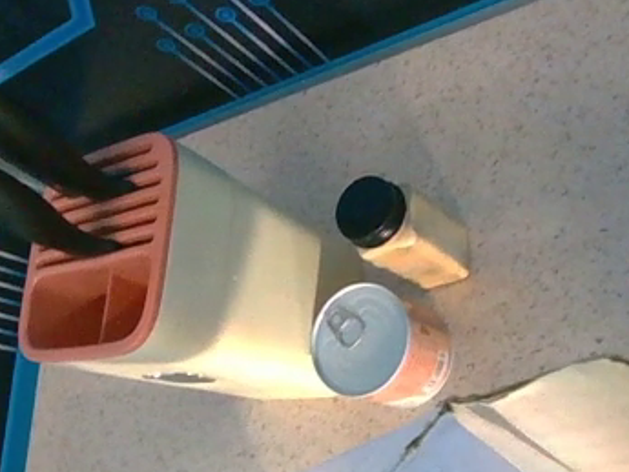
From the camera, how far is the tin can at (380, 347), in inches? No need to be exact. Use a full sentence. The camera is separated from the tin can at (380, 347) by 18 inches.
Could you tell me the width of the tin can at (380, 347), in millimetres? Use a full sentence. The tin can at (380, 347) measures 92 millimetres across.
